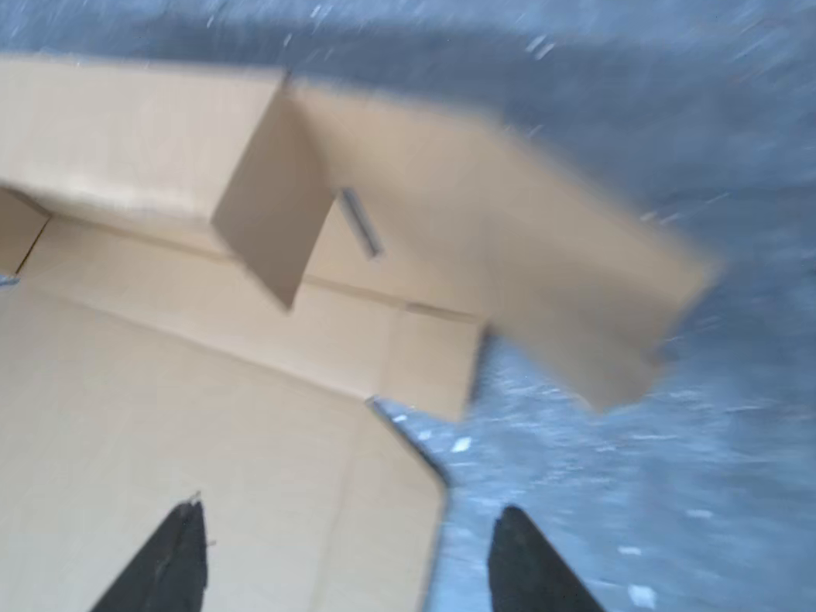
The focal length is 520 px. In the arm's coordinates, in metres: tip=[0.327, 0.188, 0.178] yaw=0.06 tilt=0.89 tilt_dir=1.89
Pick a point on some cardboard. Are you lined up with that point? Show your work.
Cardboard: at (336, 293)
Spot straight below the gripper: (465, 488)
Gap right in the image ≈ -0.064 m
Gap up in the image ≈ 0.091 m
Image right, in the arm's axes = (cos(yaw), sin(yaw)) = (cos(0.06), sin(0.06)) = (0.998, 0.060)
Image up, in the arm's axes = (-sin(yaw), cos(yaw)) = (-0.060, 0.998)
Move = gap right * image right + gap up * image up = -0.064 * (0.998, 0.060) + 0.091 * (-0.060, 0.998) = (-0.069, 0.087) m
Goal = tip + move = (0.327, 0.188) + (-0.069, 0.087) = (0.258, 0.275) m
Distance to move = sqrt((-0.069)^2 + 0.087^2) = 0.111 m
Lined up (within 0.02 m)? 0.111 >= 0.02, so no
